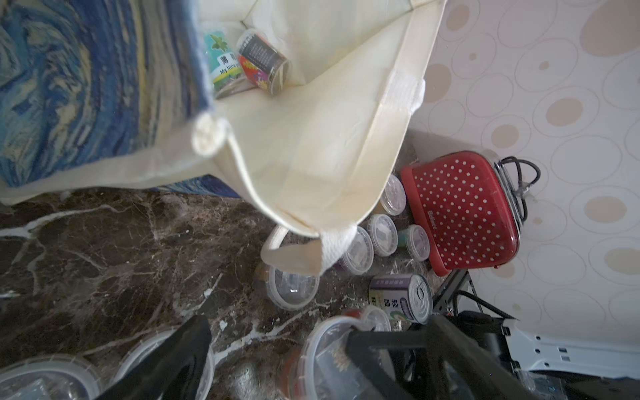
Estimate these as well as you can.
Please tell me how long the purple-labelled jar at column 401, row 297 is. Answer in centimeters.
Approx. 11.1 cm
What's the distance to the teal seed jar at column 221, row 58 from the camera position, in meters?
Approx. 0.280 m
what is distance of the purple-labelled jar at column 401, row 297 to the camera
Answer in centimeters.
Approx. 36.6 cm
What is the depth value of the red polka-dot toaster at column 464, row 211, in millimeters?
Approx. 494 mm
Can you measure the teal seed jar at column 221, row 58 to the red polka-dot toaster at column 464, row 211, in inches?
Approx. 20.8 in
